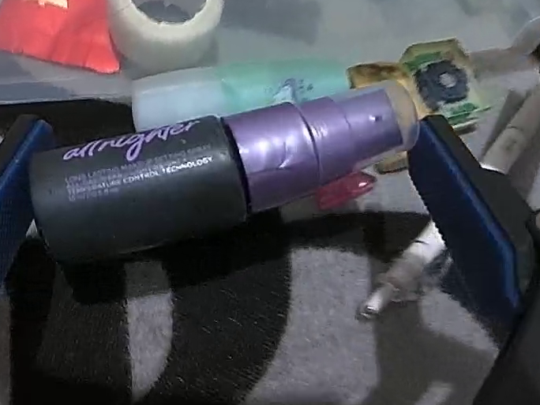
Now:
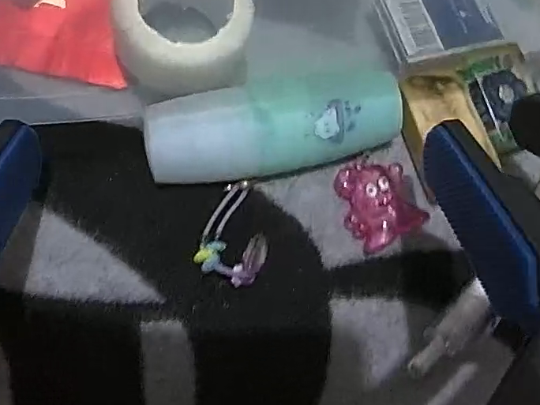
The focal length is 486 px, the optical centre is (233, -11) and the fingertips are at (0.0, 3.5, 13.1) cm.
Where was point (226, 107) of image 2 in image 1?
[199, 81]
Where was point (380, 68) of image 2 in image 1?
[332, 58]
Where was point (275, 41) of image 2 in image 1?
[242, 38]
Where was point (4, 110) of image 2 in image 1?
[14, 92]
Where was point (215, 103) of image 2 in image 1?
[190, 78]
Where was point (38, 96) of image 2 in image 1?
[42, 80]
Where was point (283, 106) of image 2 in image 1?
[247, 83]
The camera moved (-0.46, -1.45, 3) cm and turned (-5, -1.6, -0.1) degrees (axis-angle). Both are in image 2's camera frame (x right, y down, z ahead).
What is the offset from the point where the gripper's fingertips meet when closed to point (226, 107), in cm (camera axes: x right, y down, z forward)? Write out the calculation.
Match in image 1: (199, 81)
Lens distortion: small
With the camera's turn undone = (199, 81) rotated by (5, 1.6, 0.1) degrees = (213, 38)
Disparity in y = 38 - 107 = -69 px
Pixels from centre = 38 - (-11) = 49 px
Depth = (focal length * move down - pixels from centre * move ahead) / disparity = (486 * (-1.45) - 49 * 3) / (-69) = (-704.7 - 147) / (-69) = -851.7 / (-69) = 12.3 cm
Right of the camera = (x - centre x) * depth / focal length = (226 - 233) * 12.3 / 486 = -0.2 cm
Down from the camera = (y - centre y) * depth / focal length = (107 - (-11)) * 12.3 / 486 = 3.0 cm
From the fingertips = (right, down, depth) - fingertips = (-0.2, 3.0, 12.3) - (0.0, 3.5, 13.1) = (-0.2, -0.5, -0.8) cm
Between the fingers? yes
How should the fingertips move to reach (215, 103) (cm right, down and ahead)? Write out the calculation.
Match in image 1: (190, 78)
Lens distortion: small
With the camera's turn undone = (190, 78) rotated by (5, 1.6, 0.1) degrees = (204, 35)
Disparity in y = 35 - 103 = -68 px
Pixels from centre = 35 - (-11) = 46 px
Depth = (focal length * move down - pixels from centre * move ahead) / disparity = (486 * (-1.45) - 46 * 3) / (-68) = (-704.7 - 138) / (-68) = -842.7 / (-68) = 12.4 cm
Right of the camera = (x - centre x) * depth / focal length = (215 - 233) * 12.4 / 486 = -0.5 cm
Down from the camera = (y - centre y) * depth / focal length = (103 - (-11)) * 12.4 / 486 = 2.9 cm
From the fingertips = (right, down, depth) - fingertips = (-0.5, 2.9, 12.4) - (0.0, 3.5, 13.1) = (-0.5, -0.6, -0.7) cm
Between the fingers? yes
